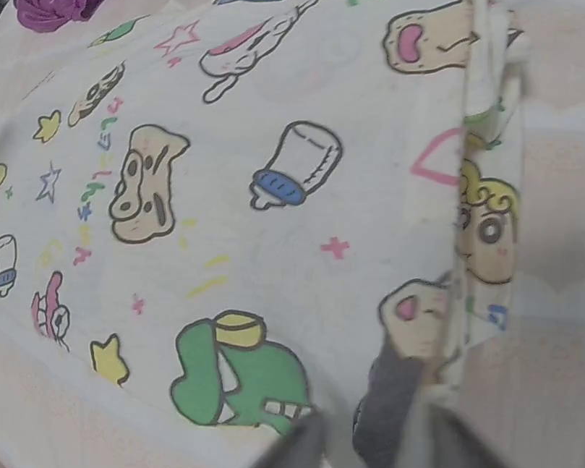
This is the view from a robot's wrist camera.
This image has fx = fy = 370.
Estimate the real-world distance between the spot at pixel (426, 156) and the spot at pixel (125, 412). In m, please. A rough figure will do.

Approximately 0.17 m

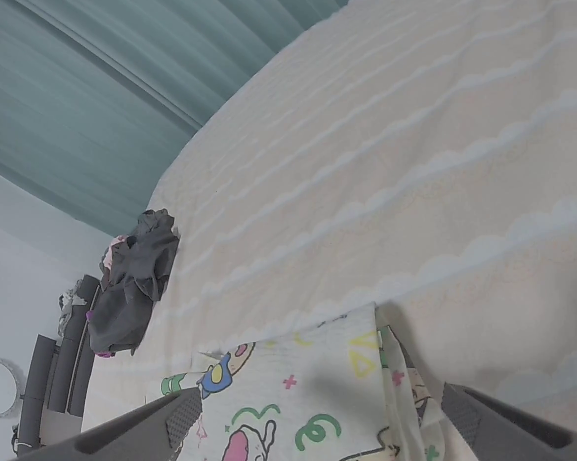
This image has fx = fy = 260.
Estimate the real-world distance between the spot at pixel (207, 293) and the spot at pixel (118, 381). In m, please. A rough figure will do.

Approximately 0.39 m

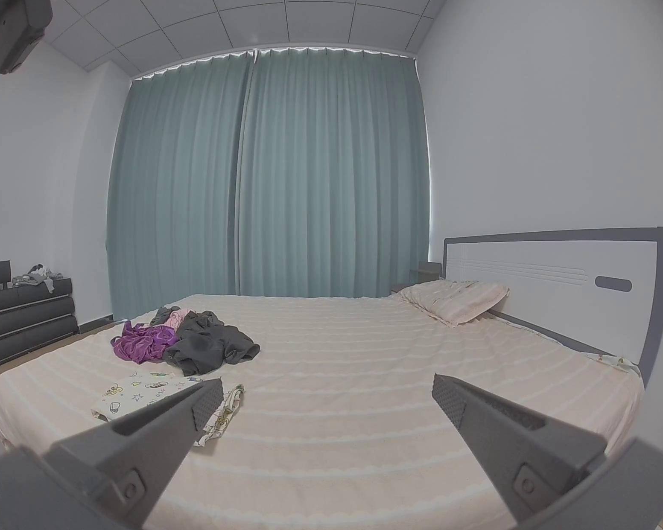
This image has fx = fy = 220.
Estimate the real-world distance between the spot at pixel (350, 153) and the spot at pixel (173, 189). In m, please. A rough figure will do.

Approximately 1.68 m

